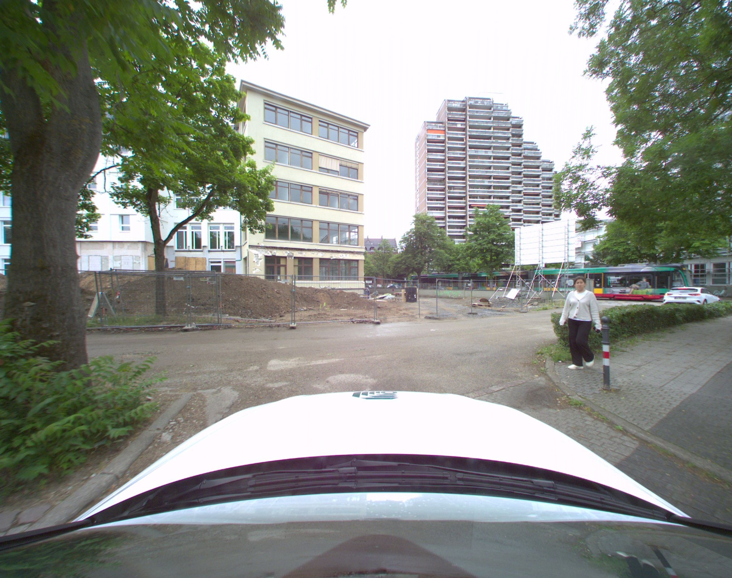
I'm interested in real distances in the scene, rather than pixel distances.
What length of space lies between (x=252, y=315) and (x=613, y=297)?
32.8 meters

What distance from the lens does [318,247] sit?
3088 centimetres

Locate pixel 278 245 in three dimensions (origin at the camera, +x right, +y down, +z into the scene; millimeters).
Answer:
(-9653, -4369, 28577)

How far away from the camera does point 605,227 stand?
34.1 ft

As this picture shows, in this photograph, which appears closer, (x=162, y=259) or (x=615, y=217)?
(x=615, y=217)

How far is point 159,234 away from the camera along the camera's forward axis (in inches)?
415

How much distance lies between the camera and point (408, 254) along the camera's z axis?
4257 centimetres

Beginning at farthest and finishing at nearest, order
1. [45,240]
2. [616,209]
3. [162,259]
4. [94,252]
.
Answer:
[94,252]
[162,259]
[616,209]
[45,240]

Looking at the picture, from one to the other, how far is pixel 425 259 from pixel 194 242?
31.1 m

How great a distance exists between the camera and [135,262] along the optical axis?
1120 inches

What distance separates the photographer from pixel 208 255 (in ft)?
106

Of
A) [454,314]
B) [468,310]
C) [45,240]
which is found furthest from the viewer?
[468,310]

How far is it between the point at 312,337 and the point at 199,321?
15.8 ft

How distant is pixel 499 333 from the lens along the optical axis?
29.3 ft

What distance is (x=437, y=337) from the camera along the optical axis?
329 inches

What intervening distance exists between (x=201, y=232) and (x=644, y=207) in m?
36.8

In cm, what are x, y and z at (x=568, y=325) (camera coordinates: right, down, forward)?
(364, 70, 505)

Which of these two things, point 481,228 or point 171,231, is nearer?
point 171,231

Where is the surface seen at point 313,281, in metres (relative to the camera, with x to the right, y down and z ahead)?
(-6.46, -0.64, 30.61)

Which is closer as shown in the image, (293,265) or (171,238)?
(171,238)

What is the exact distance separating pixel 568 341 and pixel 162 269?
42.5ft

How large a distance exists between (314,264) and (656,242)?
26659mm

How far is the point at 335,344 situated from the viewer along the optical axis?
7.54 metres
